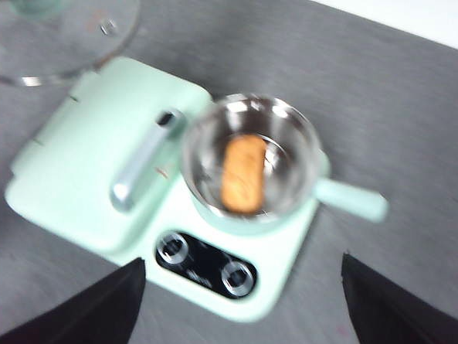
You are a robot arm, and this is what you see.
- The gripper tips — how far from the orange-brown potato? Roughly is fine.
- Straight-line range from the fingertips to the orange-brown potato: 0.26 m.
